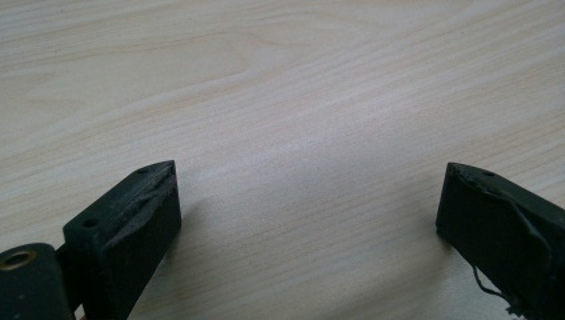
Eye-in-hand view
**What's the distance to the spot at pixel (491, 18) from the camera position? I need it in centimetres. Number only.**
15.0

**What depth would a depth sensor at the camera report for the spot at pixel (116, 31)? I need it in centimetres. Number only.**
14.7

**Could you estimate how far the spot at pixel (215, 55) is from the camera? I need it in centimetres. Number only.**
13.8

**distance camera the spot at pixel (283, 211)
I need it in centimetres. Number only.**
10.9

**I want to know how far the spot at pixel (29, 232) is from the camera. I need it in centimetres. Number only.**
10.7

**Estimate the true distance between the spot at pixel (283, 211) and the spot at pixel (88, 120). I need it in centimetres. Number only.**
9.1

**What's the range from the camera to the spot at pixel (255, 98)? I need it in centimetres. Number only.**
12.7

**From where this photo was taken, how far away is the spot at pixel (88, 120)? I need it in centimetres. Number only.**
12.2

